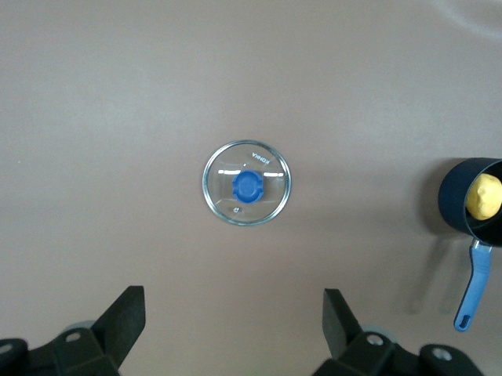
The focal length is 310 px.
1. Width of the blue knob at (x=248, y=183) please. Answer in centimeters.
5.4
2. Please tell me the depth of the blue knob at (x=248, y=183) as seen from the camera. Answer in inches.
21.6
